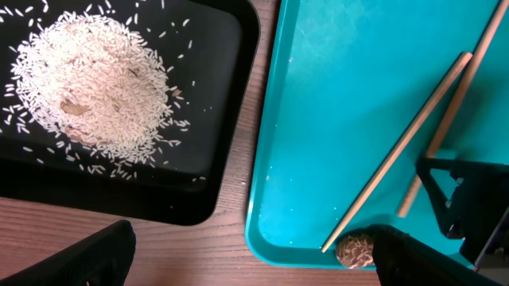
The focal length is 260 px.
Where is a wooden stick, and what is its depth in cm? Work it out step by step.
Pixel: (412, 128)
Edges: (322, 251), (469, 52)
Size in the image = √((469 - 322)² + (251 - 52)²) = 247 px
Actual size ≈ 24.1 cm
Distance = focal length × actual size / size in the image = 260 × 24.1 / 247 = 25.4 cm
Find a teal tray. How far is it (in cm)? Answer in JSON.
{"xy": [367, 52], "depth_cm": 22.1}
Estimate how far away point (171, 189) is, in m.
0.250
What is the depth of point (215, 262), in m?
0.294
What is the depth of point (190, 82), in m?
0.217
